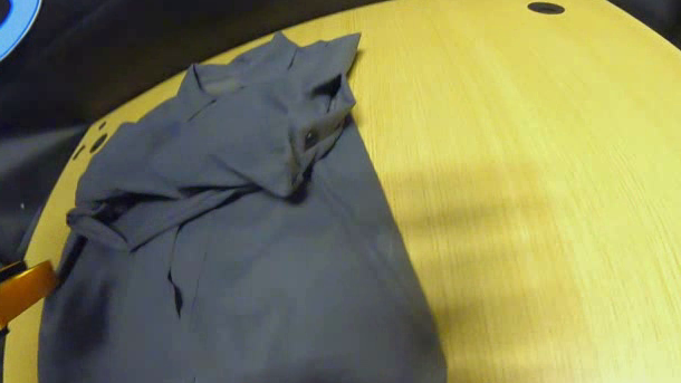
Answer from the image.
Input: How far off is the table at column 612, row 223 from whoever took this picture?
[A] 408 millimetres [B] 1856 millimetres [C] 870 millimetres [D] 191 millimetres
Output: D
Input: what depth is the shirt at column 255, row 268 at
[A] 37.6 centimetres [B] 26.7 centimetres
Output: B
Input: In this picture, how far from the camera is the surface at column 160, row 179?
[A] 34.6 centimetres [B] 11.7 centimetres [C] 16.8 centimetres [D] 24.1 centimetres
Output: A
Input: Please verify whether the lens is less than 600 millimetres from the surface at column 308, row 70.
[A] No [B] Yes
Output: B
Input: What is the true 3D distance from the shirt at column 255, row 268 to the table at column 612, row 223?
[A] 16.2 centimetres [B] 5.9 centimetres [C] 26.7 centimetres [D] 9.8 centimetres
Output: C
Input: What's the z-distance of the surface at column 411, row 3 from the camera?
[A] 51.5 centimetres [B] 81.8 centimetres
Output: A
